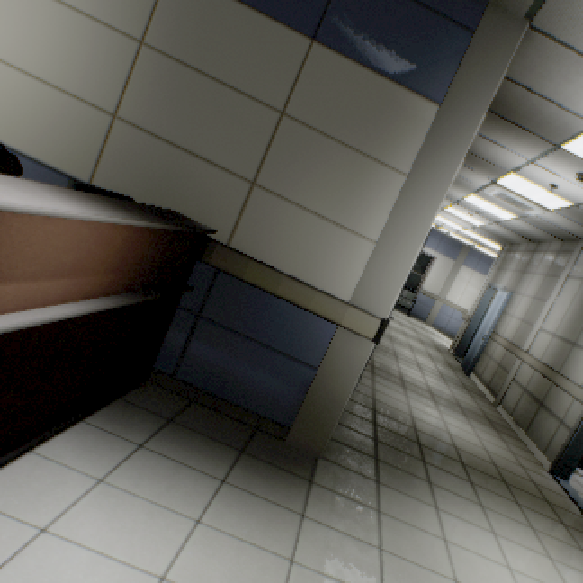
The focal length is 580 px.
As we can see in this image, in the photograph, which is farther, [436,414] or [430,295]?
[430,295]

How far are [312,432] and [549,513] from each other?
9.09 ft

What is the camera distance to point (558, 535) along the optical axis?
15.1 feet

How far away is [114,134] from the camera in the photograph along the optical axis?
14.0 ft

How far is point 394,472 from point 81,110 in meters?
3.46

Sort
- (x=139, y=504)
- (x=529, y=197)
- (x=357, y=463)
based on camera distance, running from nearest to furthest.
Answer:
(x=139, y=504)
(x=357, y=463)
(x=529, y=197)

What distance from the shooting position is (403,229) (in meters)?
4.00

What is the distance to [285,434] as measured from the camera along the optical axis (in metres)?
4.22

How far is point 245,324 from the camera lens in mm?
4229

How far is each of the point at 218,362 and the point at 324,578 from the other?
193 centimetres

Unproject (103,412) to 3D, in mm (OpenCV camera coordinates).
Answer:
(-1091, 744, 3562)

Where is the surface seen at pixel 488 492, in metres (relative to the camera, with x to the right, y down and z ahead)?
(1.85, 1.88, 5.00)

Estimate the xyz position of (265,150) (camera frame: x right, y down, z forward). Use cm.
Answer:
(-14, -93, 413)

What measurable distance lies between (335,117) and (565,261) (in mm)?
7441

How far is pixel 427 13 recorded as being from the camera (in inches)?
155

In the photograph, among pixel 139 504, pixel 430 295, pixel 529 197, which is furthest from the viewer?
pixel 430 295

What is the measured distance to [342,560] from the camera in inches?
115

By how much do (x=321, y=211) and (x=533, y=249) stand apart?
966 centimetres

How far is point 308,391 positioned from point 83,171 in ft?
7.02

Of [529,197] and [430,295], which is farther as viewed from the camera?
[430,295]

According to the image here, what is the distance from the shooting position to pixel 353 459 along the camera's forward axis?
14.5ft

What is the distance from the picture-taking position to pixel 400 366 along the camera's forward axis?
970cm
